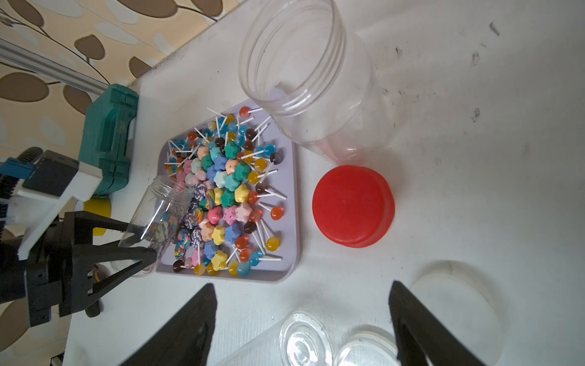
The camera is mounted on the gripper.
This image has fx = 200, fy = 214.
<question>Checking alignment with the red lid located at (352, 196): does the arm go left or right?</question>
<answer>right</answer>
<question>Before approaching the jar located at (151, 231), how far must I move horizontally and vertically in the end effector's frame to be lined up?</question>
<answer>210 millimetres left, 105 millimetres down</answer>
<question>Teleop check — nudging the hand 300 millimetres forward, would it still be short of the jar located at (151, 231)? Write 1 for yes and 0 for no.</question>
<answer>0</answer>
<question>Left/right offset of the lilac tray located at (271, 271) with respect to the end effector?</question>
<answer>31 millimetres left</answer>
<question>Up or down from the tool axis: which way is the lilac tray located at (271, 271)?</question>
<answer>down</answer>
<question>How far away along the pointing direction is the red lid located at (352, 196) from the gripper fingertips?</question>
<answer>84 millimetres</answer>
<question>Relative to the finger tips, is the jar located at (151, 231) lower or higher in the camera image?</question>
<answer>higher</answer>
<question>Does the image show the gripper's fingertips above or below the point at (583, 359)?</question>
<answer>above</answer>
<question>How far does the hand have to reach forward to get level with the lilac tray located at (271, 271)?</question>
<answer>103 millimetres</answer>
